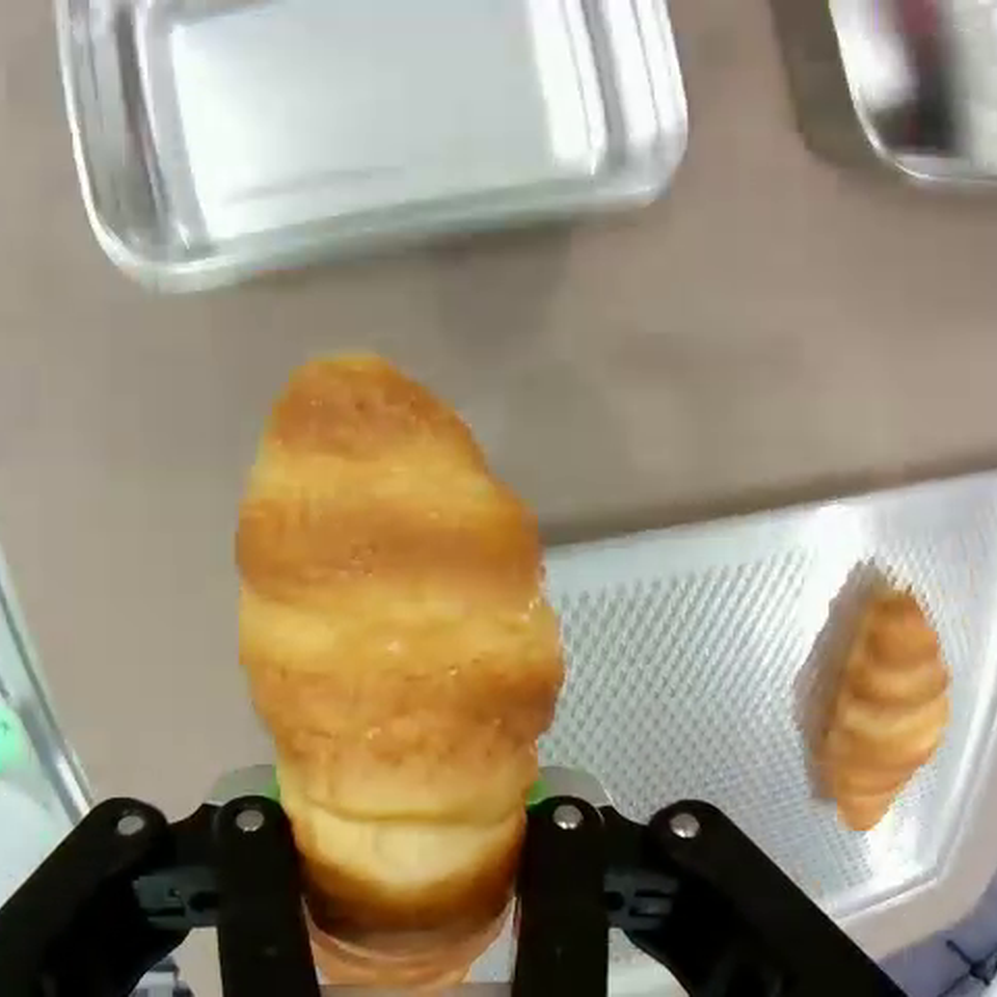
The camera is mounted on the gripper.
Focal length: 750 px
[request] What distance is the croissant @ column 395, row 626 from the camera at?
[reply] 3.7 in or so.
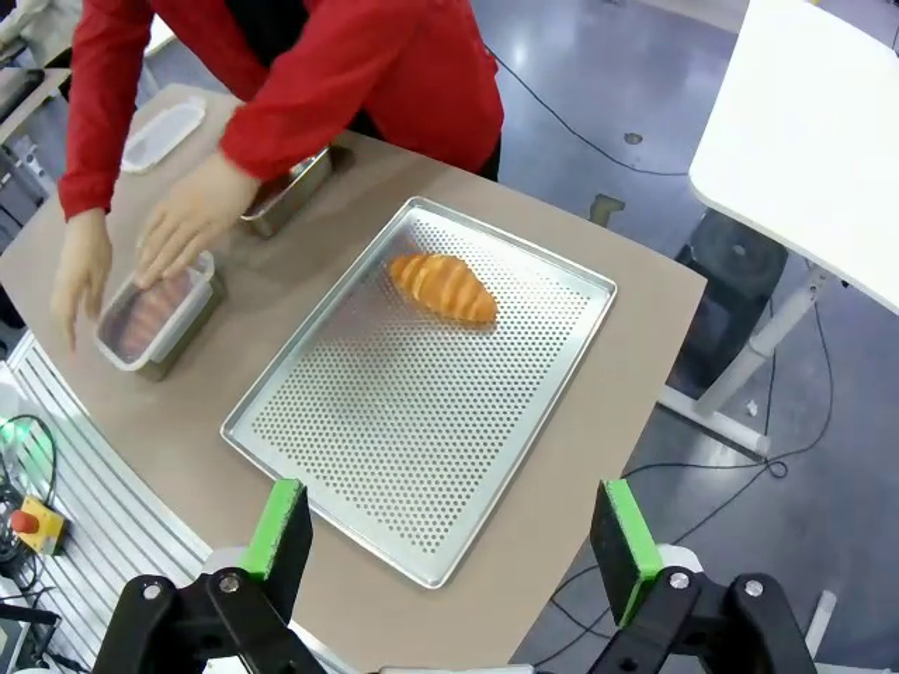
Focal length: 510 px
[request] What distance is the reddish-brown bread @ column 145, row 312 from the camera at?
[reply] 23.7 in or so.
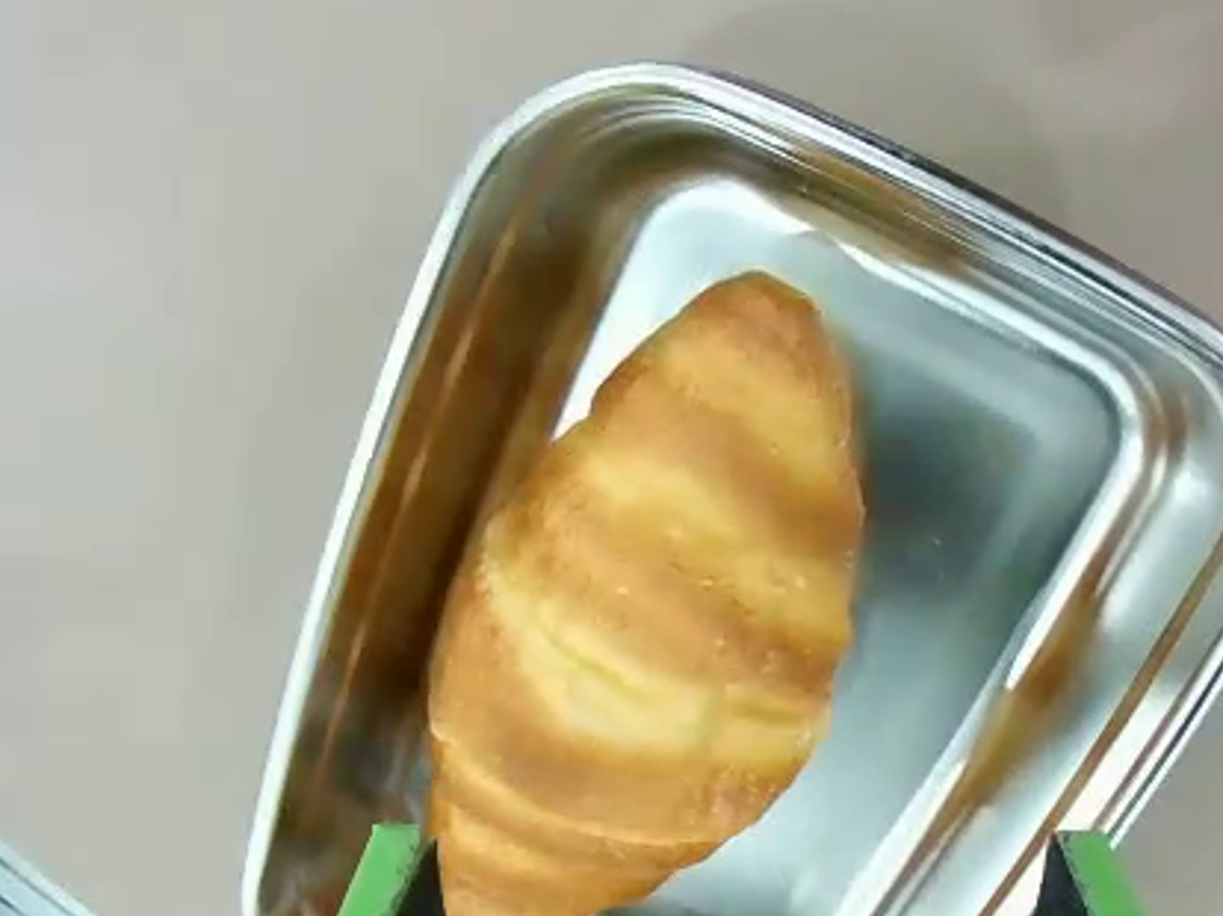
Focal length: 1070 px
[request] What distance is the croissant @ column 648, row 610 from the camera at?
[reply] 6.4 in or so.
